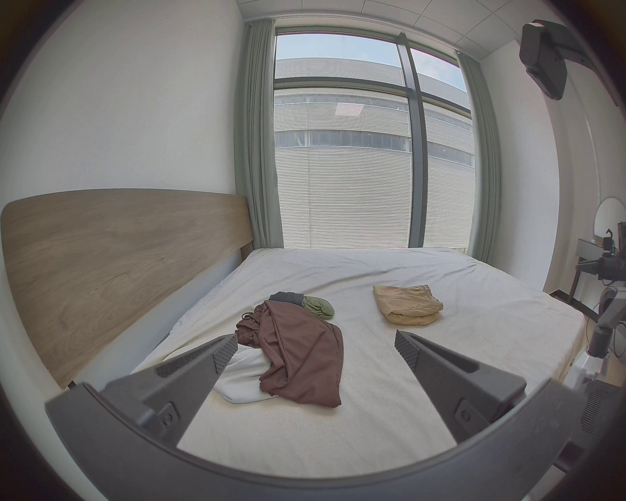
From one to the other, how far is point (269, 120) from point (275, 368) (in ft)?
5.241

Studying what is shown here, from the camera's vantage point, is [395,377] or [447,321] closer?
[395,377]

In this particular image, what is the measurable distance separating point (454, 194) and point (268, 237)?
1964 mm

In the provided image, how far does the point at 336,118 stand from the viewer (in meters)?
1.346

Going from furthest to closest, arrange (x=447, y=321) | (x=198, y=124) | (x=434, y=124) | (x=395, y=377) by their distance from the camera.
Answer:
(x=434, y=124) > (x=198, y=124) > (x=447, y=321) > (x=395, y=377)

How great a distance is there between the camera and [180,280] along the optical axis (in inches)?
22.49

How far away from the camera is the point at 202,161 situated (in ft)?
2.675

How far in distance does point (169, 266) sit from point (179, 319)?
216 millimetres

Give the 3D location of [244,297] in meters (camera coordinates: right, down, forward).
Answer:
(-0.295, 0.203, 0.684)

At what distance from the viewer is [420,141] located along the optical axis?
1298 mm

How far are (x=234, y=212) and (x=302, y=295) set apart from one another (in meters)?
0.850

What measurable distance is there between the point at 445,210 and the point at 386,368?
1791 mm

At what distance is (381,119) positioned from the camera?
1.347 m

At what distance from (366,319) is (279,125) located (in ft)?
5.603

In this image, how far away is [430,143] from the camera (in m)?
1.320

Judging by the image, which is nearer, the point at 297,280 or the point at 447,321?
the point at 447,321

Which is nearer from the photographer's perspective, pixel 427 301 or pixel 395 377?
pixel 395 377

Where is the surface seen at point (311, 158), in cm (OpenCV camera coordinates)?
(-1.7, -85.5, 143.6)

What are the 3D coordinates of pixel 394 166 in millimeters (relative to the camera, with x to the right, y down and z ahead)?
(801, -830, 1465)

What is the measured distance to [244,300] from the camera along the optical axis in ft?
2.176

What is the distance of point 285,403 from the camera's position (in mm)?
281

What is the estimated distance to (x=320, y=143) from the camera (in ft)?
4.606

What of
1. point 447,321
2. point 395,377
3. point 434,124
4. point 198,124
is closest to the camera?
point 395,377
